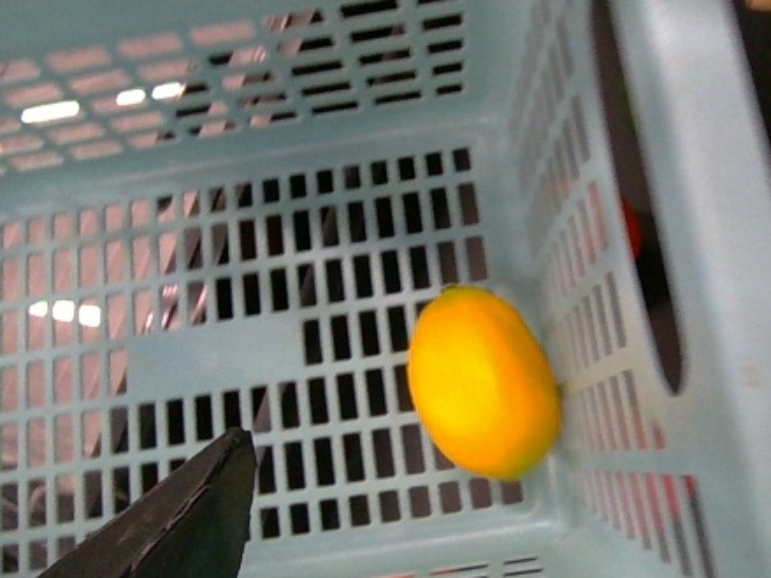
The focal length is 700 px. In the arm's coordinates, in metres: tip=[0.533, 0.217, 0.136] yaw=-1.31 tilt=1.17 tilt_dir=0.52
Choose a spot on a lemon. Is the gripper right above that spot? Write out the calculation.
Lemon: at (482, 380)
Where the gripper would land: (696, 570)
Offset right in the picture ≈ -0.086 m
Offset up in the picture ≈ 0.090 m
Picture right, in the arm's axes = (cos(yaw), sin(yaw)) = (cos(-1.31), sin(-1.31)) = (0.258, -0.966)
Picture up, in the arm's axes = (-sin(yaw), cos(yaw)) = (0.966, 0.258)
Move = offset right × picture right + offset up × picture up = -0.086 × (0.258, -0.966) + 0.090 × (0.966, 0.258) = (0.065, 0.106) m
Goal = tip + move = (0.533, 0.217) + (0.065, 0.106) = (0.598, 0.323) m
Length of the move = √(0.065² + 0.106²) = 0.124 m
Lined up (within 0.02 m)? 0.124 ≥ 0.02, so no
